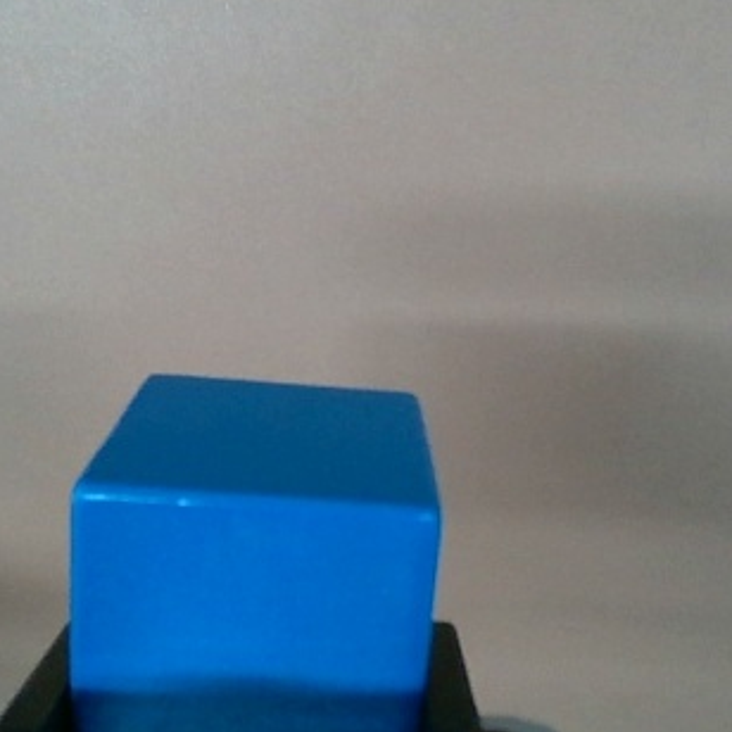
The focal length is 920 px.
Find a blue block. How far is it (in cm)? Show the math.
Pixel: (253, 519)
Opposite edges: (71, 581), (432, 606)
Size in the image = √((432 − 71)² + (606 − 581)²) = 362 px
Real size ≈ 5.1 cm
Depth = focal length × real size / size in the image = 920 × 5.1 / 362 = 13.0 cm
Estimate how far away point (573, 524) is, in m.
0.356
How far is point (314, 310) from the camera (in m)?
0.344
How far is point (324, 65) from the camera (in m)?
0.322
